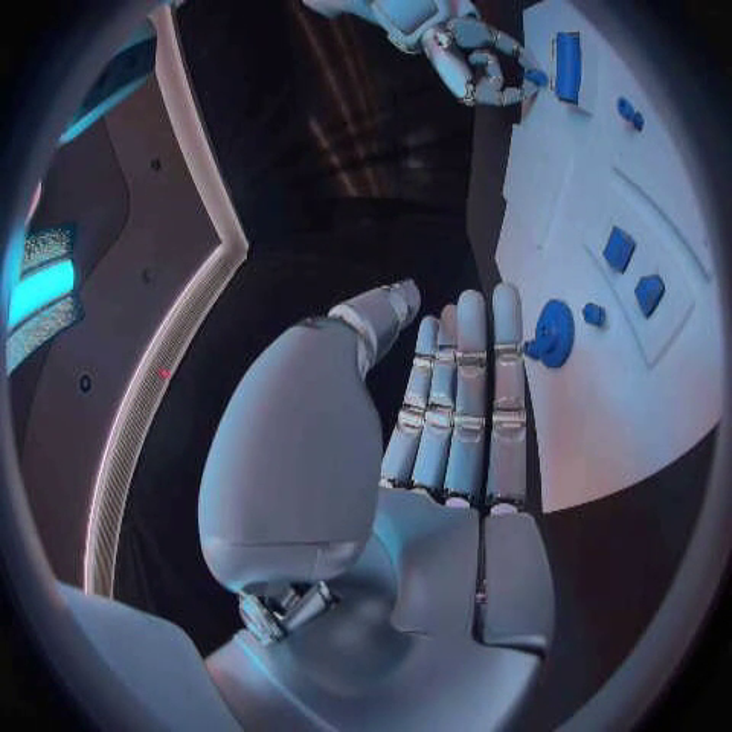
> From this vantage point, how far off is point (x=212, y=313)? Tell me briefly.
Close to 107.7 cm.
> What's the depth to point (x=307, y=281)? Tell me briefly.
Around 100.9 cm.
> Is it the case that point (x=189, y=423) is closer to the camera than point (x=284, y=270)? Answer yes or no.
Yes
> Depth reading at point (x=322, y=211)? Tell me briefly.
Roughly 115.9 cm from the viewpoint.
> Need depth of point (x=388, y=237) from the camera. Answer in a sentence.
I'd estimate 103.2 cm.
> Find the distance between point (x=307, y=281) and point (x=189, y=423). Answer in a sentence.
My estimate is 83.1 cm.
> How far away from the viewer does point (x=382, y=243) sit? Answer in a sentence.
The camera is 102.1 cm from point (x=382, y=243).
